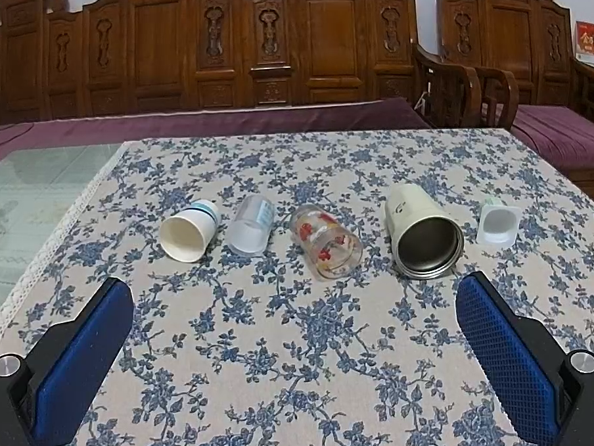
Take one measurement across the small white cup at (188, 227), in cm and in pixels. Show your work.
True size ≈ 6.4 cm
Edge pixels: (169, 217), (211, 240)
Size in pixels = √((211 - 169)² + (240 - 217)²) = 48 px
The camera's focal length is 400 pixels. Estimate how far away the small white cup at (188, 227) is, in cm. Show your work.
Depth = focal length × true size / size in pixels = 400 × 6.4 / 48 = 53.3 cm
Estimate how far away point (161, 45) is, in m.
1.526
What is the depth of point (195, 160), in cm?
83.8
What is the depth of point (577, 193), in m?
0.660
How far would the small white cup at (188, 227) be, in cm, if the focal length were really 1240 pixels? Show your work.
Depth = focal length × true size / size in pixels = 1240 × 6.4 / 48 = 165.3 cm
